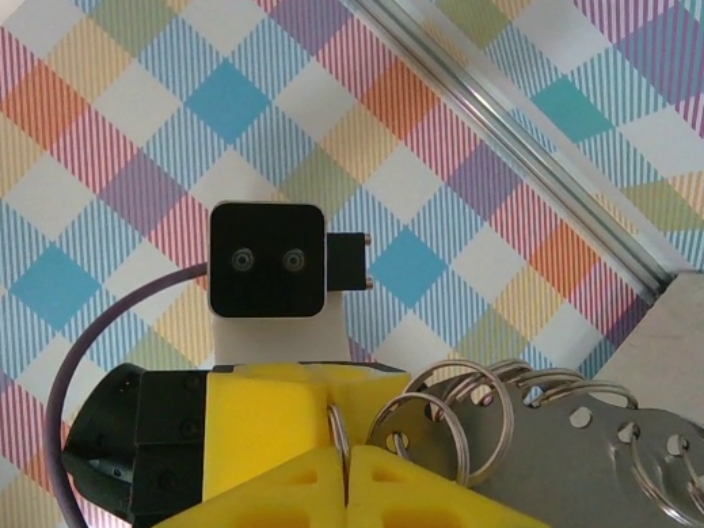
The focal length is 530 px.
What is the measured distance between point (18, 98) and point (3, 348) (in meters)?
0.34

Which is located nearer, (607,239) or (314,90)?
(314,90)

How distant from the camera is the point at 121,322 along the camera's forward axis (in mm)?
727

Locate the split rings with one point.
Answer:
[452,417]

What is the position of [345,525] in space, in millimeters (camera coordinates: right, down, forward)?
(-1, 32, 65)

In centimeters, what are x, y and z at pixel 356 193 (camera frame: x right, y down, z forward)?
(0.5, -10.2, 77.6)

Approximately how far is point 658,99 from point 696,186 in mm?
131

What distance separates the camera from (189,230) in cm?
74.0

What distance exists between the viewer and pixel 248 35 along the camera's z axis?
0.75 metres

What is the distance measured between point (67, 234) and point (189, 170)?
18.7 centimetres

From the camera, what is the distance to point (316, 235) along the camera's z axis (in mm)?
192

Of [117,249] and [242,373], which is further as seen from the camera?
[117,249]

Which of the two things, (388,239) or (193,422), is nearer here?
(193,422)

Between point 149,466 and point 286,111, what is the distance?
0.66 meters

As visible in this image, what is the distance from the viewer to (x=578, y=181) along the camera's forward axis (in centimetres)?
79.0

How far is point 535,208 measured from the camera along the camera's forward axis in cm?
81.9

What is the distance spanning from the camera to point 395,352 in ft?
2.57

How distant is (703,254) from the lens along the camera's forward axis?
0.71 metres
